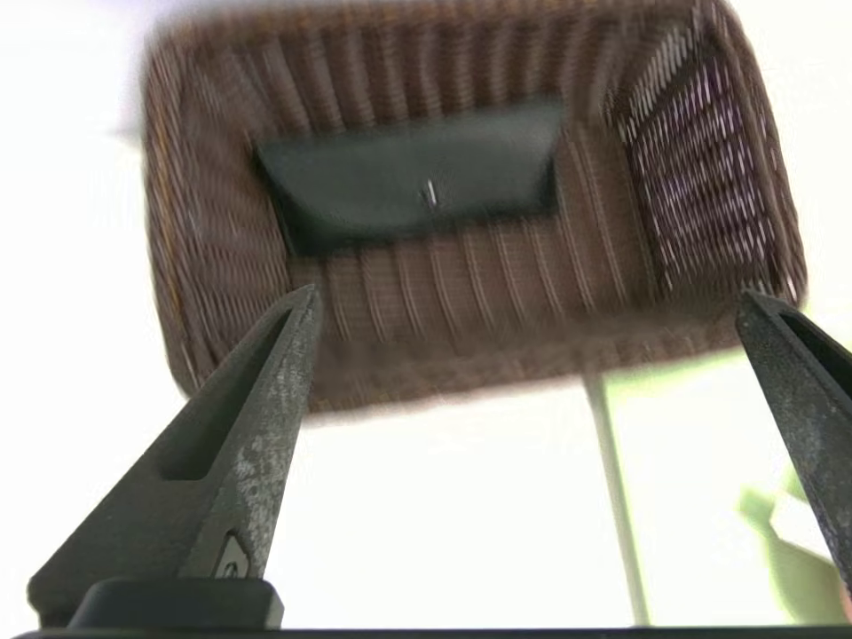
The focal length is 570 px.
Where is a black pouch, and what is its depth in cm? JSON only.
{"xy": [380, 185], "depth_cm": 31.6}
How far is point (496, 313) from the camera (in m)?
0.35
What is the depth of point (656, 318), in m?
0.30
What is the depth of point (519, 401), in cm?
35.2
